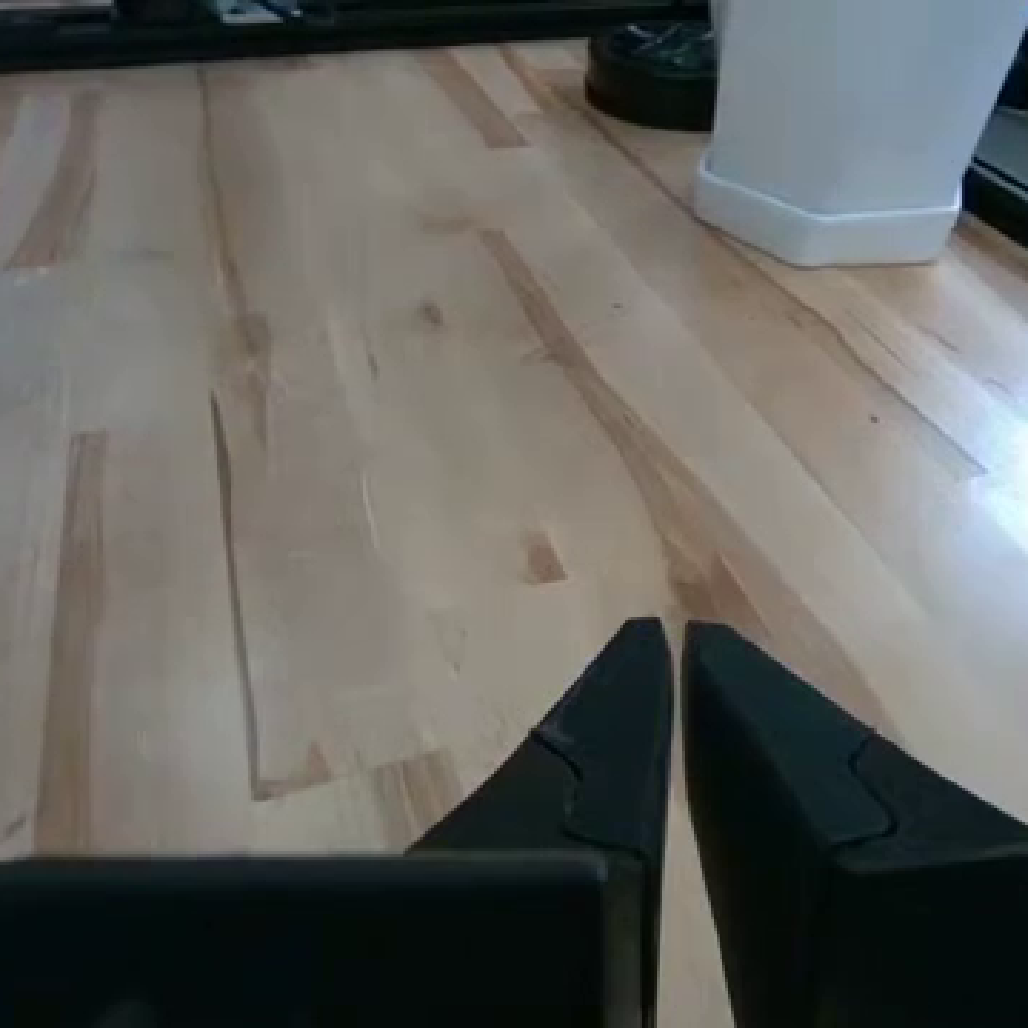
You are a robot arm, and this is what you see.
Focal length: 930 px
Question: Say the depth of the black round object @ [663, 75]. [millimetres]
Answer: 517

